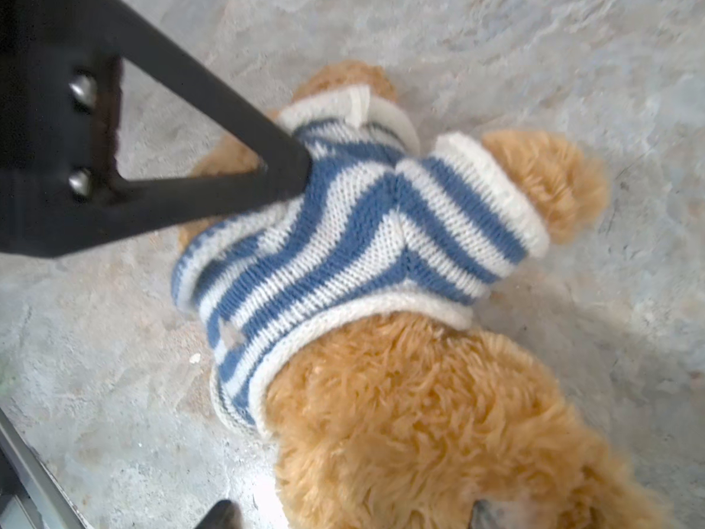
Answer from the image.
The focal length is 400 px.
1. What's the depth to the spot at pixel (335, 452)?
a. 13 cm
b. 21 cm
a
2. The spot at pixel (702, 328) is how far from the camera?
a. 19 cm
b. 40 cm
a
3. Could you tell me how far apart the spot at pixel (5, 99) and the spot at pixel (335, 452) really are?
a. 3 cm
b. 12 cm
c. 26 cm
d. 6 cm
b
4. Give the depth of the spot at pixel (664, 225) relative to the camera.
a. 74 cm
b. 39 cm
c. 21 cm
c
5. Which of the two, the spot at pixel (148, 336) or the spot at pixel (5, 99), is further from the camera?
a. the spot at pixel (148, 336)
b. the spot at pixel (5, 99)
a
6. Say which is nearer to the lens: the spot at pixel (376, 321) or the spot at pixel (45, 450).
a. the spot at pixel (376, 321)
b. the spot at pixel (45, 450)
a
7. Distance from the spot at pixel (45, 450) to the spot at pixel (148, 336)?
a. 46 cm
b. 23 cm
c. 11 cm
c
